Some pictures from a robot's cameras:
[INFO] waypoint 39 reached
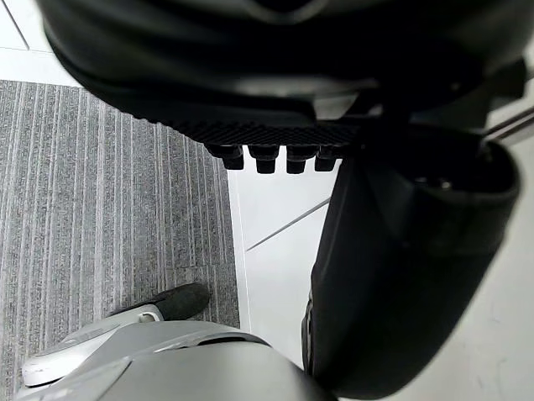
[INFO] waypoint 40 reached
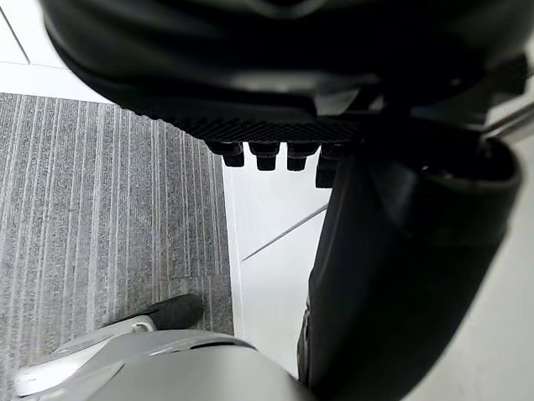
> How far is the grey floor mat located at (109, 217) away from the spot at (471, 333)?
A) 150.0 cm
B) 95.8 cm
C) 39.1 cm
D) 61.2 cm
D) 61.2 cm
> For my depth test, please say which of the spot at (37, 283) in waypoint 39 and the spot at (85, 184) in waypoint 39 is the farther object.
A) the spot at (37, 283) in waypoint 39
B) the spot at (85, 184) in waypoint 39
B) the spot at (85, 184) in waypoint 39
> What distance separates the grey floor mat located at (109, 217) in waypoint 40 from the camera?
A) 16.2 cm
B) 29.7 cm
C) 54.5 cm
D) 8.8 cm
C) 54.5 cm
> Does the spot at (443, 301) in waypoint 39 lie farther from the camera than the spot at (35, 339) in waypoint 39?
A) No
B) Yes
A) No
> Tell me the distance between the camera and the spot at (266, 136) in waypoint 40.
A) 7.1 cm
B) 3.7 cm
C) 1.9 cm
A) 7.1 cm
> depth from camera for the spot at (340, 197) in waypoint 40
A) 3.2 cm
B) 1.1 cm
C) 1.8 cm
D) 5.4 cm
D) 5.4 cm
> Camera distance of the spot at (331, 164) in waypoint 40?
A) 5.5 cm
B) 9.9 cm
B) 9.9 cm
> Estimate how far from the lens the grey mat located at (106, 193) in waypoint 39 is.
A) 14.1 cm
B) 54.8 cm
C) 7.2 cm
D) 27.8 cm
B) 54.8 cm
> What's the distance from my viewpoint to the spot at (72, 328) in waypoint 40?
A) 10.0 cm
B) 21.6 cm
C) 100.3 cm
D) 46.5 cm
D) 46.5 cm
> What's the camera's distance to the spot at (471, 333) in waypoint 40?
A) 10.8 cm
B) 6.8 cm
A) 10.8 cm
